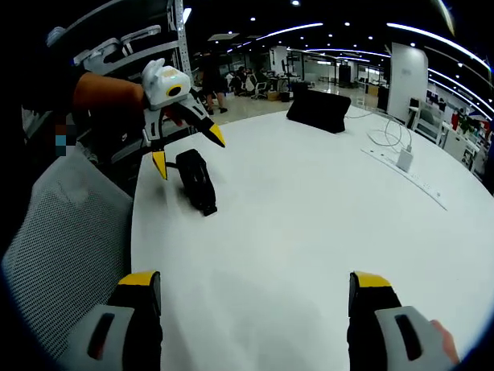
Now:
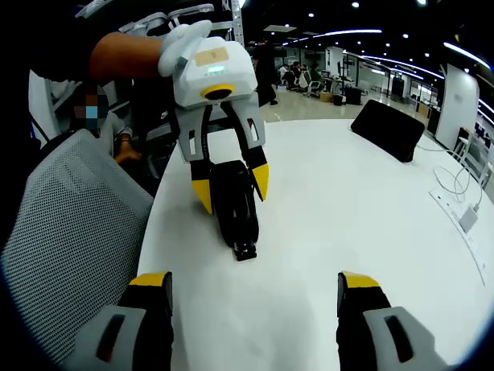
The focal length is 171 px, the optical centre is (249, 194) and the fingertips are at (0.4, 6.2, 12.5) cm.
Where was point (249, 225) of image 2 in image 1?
[207, 187]
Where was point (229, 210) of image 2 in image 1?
[191, 176]
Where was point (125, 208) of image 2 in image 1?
[111, 211]
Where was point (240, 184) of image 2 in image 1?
[196, 159]
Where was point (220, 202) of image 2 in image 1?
[185, 174]
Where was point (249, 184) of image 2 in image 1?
[202, 160]
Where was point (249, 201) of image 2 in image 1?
[203, 170]
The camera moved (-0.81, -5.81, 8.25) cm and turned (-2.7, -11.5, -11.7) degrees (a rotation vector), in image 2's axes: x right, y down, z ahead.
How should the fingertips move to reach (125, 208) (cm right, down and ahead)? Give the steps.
In image 1: (111, 211)
Lens distortion: too large to triangulate
Depth by eye ≈ 23.8 cm
Right of the camera ≈ -21.4 cm
Down from the camera ≈ 2.3 cm
Offset = (right, down, depth) - fingertips = (-21.4, 2.3, 23.8) - (0.4, 6.2, 12.5) = (-21.8, -3.9, 11.3) cm
Would closing now pinch that exact spot? no
